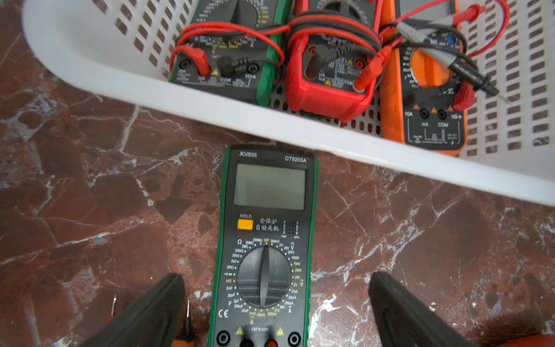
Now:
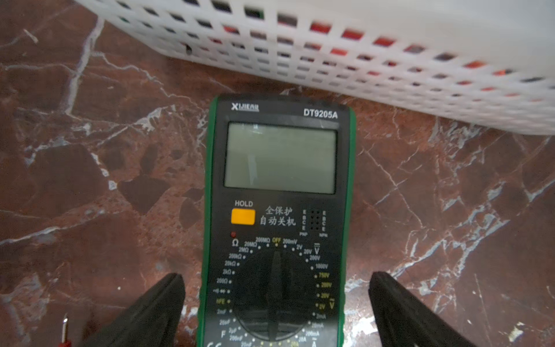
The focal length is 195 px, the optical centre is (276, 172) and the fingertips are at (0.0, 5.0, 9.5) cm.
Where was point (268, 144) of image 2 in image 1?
[262, 177]
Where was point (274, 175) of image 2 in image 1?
[266, 197]
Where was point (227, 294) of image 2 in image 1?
[233, 276]
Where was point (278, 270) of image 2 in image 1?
[267, 260]
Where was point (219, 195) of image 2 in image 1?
[229, 210]
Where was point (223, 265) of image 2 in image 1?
[231, 256]
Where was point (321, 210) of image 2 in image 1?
[295, 220]
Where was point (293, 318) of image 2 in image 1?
[276, 293]
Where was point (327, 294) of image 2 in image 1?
[298, 276]
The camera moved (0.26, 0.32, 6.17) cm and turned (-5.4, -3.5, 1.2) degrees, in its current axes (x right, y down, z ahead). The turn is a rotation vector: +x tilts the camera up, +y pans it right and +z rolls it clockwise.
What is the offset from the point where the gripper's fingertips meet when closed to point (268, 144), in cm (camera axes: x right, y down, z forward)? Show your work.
In image 1: (262, 177)
Lens distortion: small, but non-square pixels can throw off triangulation
Estimated depth ≈ 11.1 cm
Right of the camera = (x - centre x) · depth / focal length = (268 - 276) · 11.1 / 195 = -0.5 cm
Down from the camera = (y - centre y) · depth / focal length = (144 - 172) · 11.1 / 195 = -1.6 cm
Offset = (right, down, depth) - fingertips = (-0.5, -1.6, 11.1) - (0.0, 5.0, 9.5) = (-0.5, -6.6, 1.6) cm
Between the fingers? no
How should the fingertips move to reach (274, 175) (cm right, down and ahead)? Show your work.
In image 1: (266, 197)
Lens distortion: small
With the camera's turn undone = (266, 197) rotated by (5.4, 3.5, -1.2) degrees = (278, 179)
Shift in x = 278 - 274 = 4 px, too small to triangulate
Estimated depth ≈ 10.9 cm
Right of the camera = (x - centre x) · depth / focal length = (274 - 276) · 10.9 / 195 = -0.1 cm
Down from the camera = (y - centre y) · depth / focal length = (175 - 172) · 10.9 / 195 = 0.2 cm
Offset = (right, down, depth) - fingertips = (-0.1, 0.2, 10.9) - (0.0, 5.0, 9.5) = (-0.1, -4.8, 1.4) cm
Between the fingers? no
